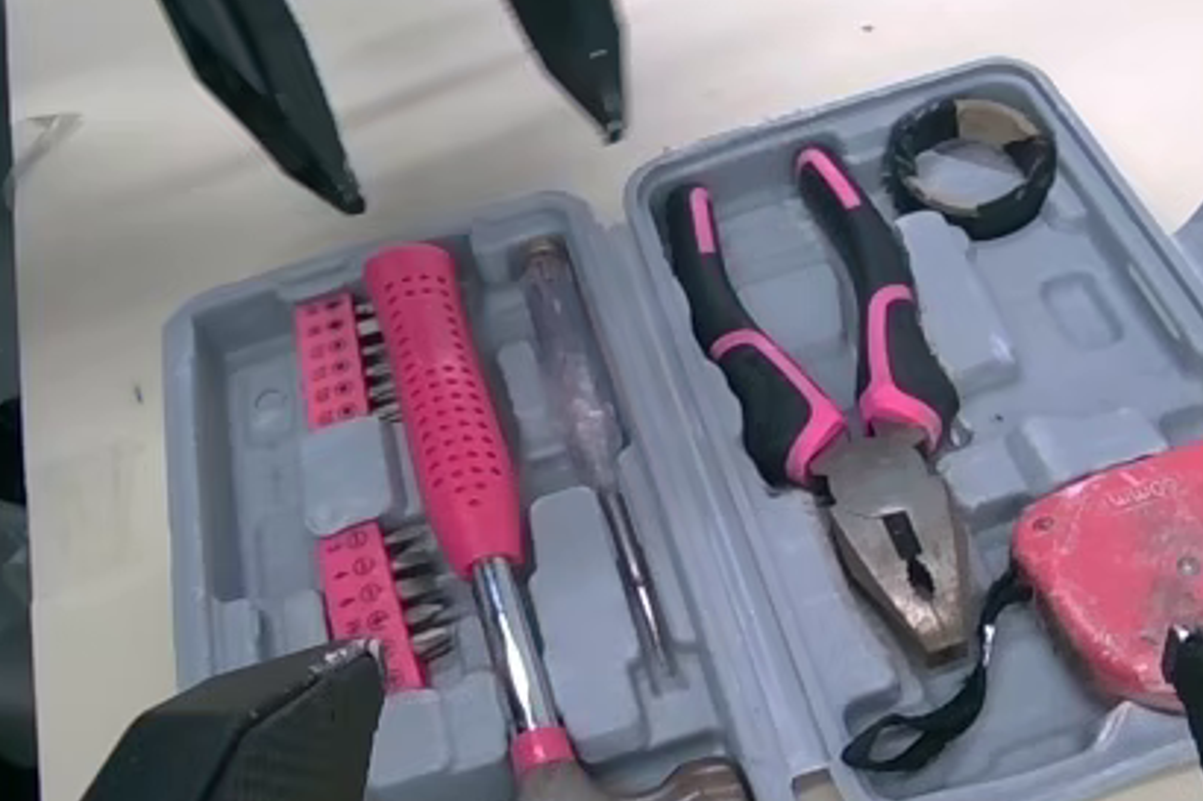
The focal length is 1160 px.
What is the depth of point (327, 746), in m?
0.09
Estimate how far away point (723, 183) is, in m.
0.32
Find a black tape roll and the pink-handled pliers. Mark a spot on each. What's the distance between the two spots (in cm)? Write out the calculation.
Black tape roll: pixel (949, 121), depth ~ 31.3 cm
Pink-handled pliers: pixel (884, 503), depth ~ 25.2 cm
Difference in the image plane ~ 11.1 cm
Depth difference = 31.3 - 25.2 = 6.1 cm
Straight-line distance = sqrt(difference in the image plane**2 + depth difference**2) = sqrt(11.1**2 + 6.1**2) = 12.7 cm
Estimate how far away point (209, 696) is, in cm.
7.9
